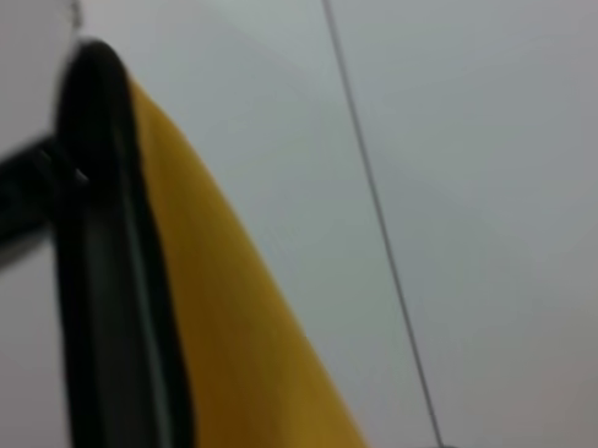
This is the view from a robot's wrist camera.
[request] So how far away from us is the spot at pixel (392, 212) in this picture? Roughly is fine.
[reply] 62 centimetres
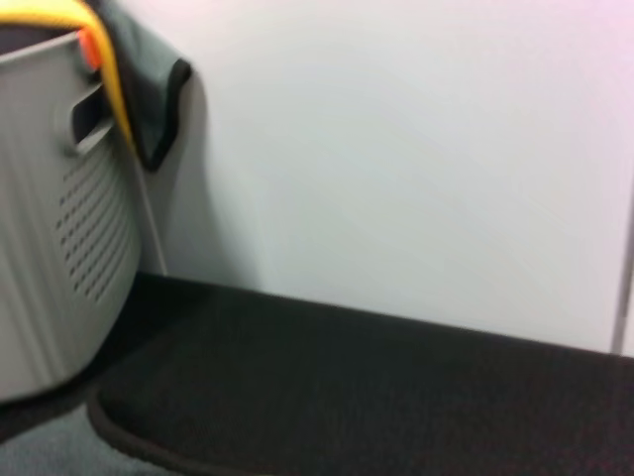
[request] So how far away from us is the white wall at (416, 149) in this picture? Roughly is fine.
[reply] 42 centimetres
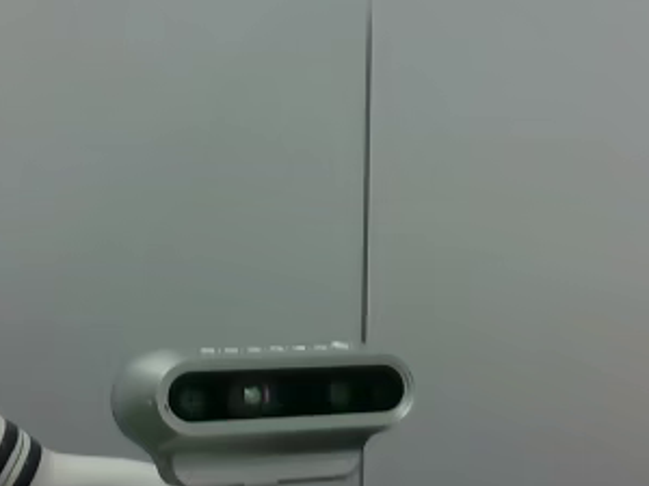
[request] So how far away from us is the spot at pixel (120, 353) in this picture? Roughly is fine.
[reply] 80 centimetres
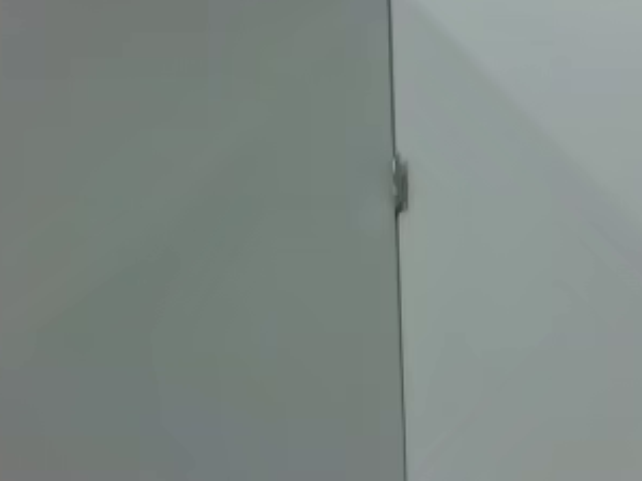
[request] So how far away from us is the spot at pixel (170, 391) in this picture? Roughly is fine.
[reply] 91 centimetres
